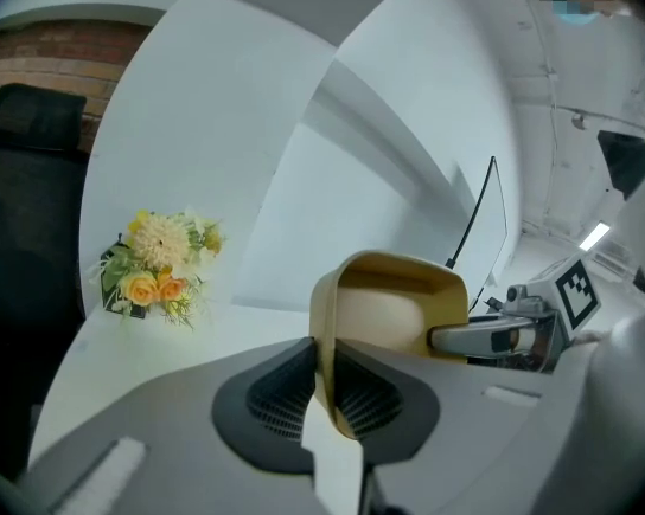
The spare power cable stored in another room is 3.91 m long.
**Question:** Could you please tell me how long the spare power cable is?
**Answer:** 3.91 m

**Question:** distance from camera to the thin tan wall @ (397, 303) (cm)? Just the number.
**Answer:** 15

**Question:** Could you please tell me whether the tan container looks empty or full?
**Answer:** It looks empty.

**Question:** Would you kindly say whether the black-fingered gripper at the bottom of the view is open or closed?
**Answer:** Closed on the container's edge.

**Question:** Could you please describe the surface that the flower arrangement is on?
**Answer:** The flower arrangement is on a smooth white surface.

